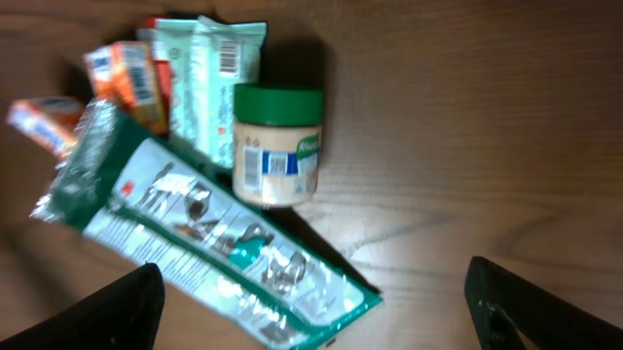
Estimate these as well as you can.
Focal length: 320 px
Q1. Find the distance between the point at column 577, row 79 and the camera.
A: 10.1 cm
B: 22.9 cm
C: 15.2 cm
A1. B: 22.9 cm

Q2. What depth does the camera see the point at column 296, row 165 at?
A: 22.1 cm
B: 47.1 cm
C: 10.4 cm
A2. A: 22.1 cm

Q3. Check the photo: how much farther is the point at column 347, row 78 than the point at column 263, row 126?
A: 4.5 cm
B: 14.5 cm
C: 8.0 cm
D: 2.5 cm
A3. A: 4.5 cm

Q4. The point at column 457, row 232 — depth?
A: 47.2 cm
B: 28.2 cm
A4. B: 28.2 cm

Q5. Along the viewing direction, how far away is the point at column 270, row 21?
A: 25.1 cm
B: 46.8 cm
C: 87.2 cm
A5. A: 25.1 cm

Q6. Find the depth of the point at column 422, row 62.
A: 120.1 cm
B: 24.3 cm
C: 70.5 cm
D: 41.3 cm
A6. B: 24.3 cm

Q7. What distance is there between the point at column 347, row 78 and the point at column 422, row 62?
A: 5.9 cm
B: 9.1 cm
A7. A: 5.9 cm

